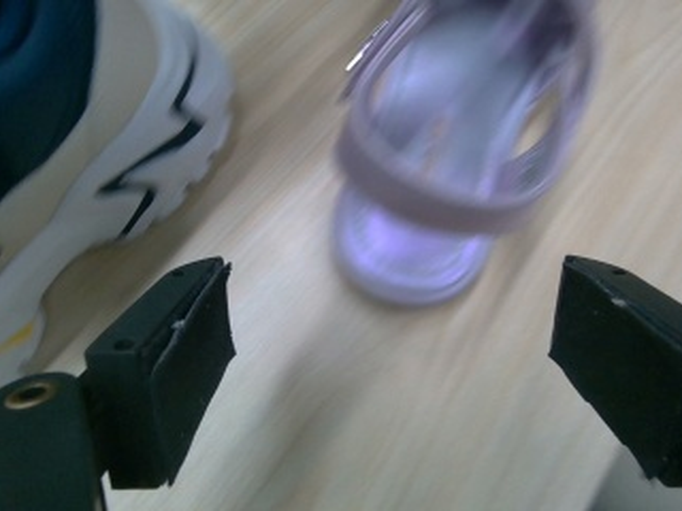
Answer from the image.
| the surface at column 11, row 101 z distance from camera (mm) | 103 |
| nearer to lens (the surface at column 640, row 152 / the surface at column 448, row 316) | surface at column 448, row 316 |
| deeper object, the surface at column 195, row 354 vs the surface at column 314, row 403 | surface at column 314, row 403 |
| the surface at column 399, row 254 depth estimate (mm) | 159 |
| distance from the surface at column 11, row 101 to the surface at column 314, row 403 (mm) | 114 |
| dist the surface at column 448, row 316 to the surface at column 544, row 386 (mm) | 38 |
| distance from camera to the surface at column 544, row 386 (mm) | 152 |
